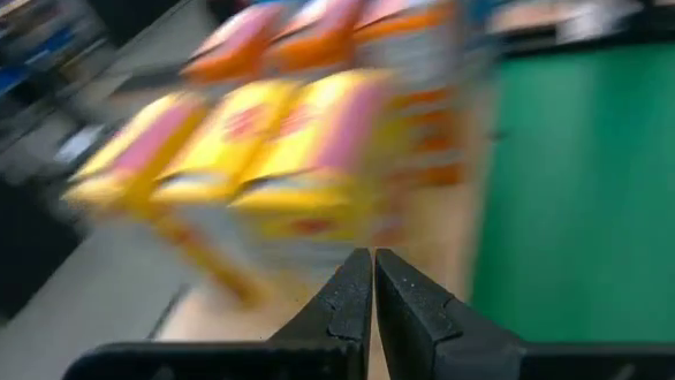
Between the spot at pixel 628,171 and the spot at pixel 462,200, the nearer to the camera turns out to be the spot at pixel 462,200.
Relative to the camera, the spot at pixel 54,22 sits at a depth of 389 cm.
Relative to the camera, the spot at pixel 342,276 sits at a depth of 8 cm.
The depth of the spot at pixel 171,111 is 20 cm.
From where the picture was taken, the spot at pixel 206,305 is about 26 cm away.
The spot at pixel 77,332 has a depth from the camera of 170 cm.
